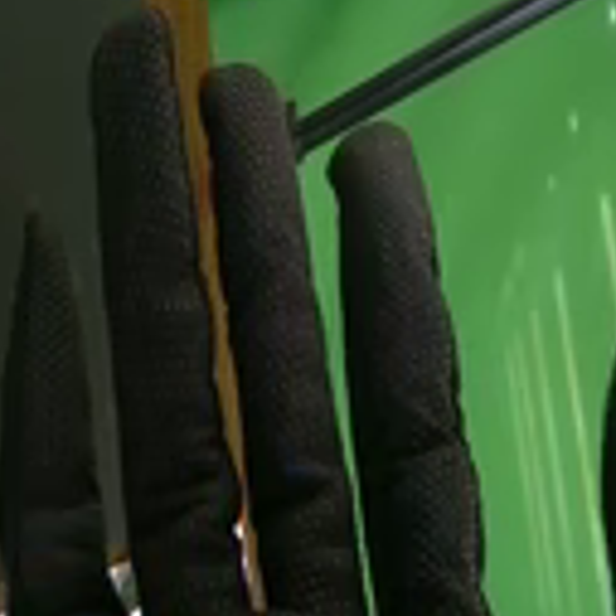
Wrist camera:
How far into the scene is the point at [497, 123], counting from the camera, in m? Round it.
about 1.25 metres
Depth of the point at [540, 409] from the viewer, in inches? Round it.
about 48 inches
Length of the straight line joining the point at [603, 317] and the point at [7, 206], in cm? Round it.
about 120 centimetres
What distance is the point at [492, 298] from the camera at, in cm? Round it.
about 125 centimetres
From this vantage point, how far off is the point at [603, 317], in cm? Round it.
about 118 centimetres
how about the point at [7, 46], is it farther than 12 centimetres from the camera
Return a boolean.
true
